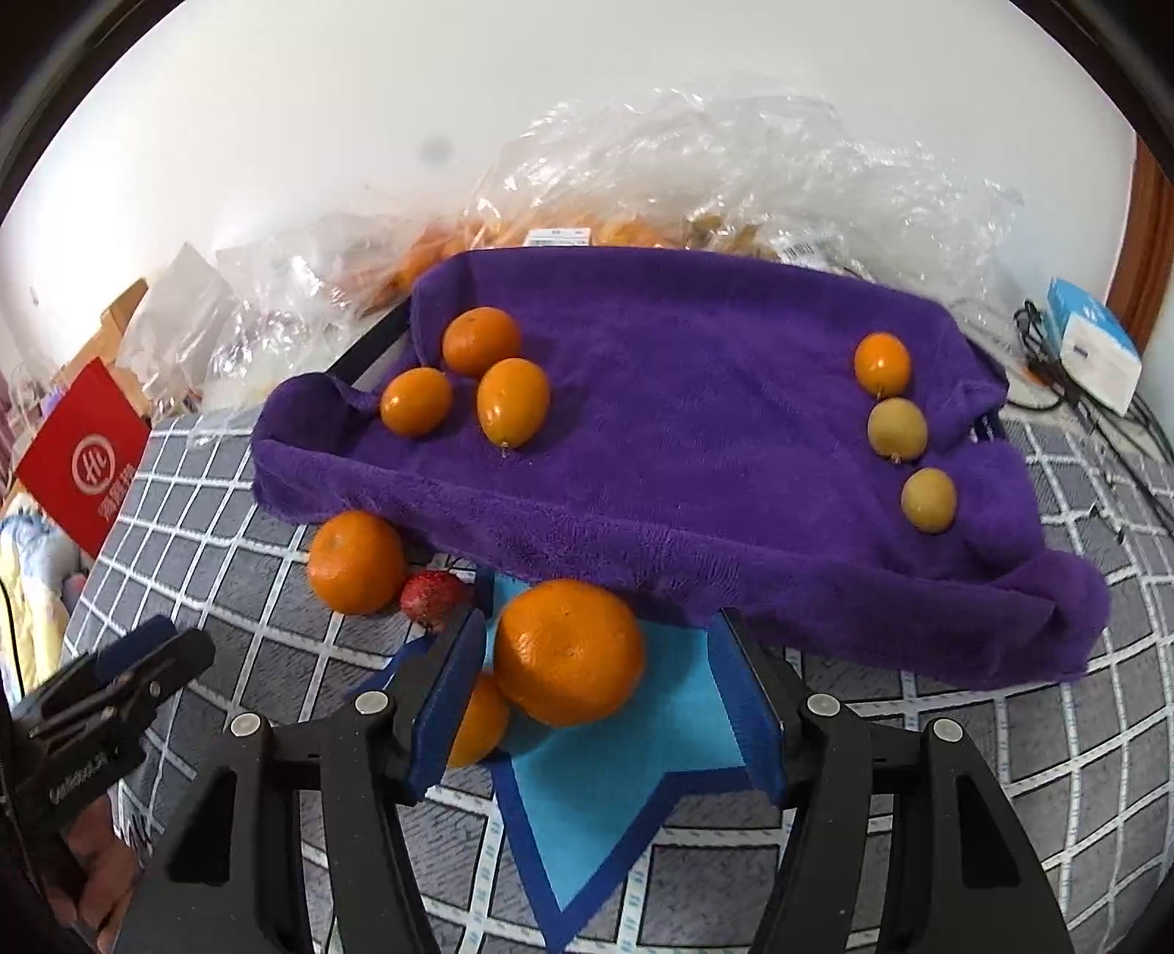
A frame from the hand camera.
the orange at pixel (569,650) physical width (centimeters) = 3.9
distance from the brownish fruit at pixel (899,435) to the grey checked cloth at pixel (283,650) (centimeters) = 26.4
front-most of the grey checked cloth at pixel (283,650), the orange at pixel (569,650) = orange
